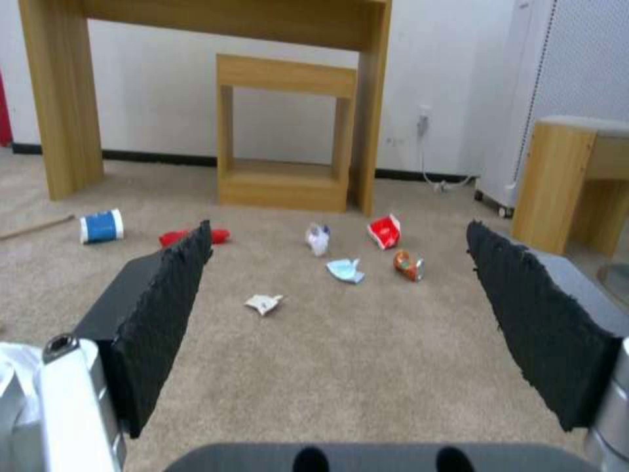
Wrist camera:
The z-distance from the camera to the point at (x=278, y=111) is 1.87 m.
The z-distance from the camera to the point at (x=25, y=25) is 1.09 m.
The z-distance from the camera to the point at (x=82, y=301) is 0.76 m.
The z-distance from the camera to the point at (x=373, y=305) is 0.87 m.
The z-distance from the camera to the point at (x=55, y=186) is 1.25 m.
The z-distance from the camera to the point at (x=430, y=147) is 2.05 m.
